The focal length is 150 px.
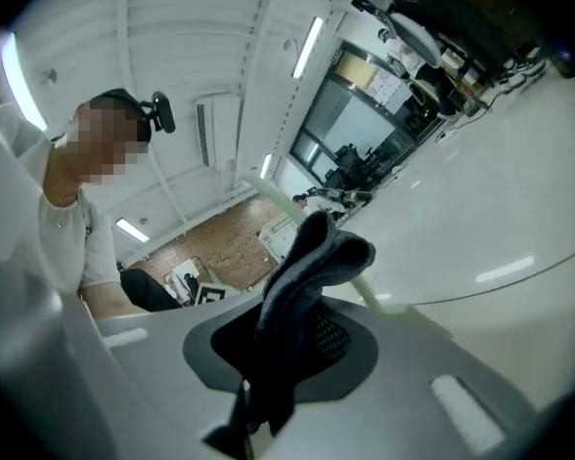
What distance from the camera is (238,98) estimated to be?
1898 mm

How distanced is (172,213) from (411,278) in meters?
4.413

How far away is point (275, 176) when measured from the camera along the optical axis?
5354 millimetres

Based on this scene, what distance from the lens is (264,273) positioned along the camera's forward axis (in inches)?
155.93

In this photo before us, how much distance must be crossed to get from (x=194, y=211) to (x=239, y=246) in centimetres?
164.4

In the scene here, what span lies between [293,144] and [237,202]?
267.1cm

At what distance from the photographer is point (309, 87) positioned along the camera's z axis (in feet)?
8.634

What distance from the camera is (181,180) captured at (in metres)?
2.732

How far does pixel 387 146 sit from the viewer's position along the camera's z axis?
2520 millimetres

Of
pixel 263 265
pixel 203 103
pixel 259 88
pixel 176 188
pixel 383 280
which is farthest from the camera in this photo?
pixel 263 265

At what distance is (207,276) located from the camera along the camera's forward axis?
334.6 cm

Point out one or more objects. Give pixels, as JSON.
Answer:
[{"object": "cloth", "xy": [310, 259]}, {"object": "green handle", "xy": [365, 294]}]

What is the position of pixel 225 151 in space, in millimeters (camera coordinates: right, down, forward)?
(-1298, -1621, 2712)

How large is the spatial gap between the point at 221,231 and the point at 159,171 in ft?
7.592

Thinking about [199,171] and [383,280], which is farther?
[199,171]

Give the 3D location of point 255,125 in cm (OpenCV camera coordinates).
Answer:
(-73.6, -241.2, 292.1)

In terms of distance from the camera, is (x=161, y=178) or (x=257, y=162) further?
(x=257, y=162)

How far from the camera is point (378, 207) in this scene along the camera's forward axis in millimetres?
1119
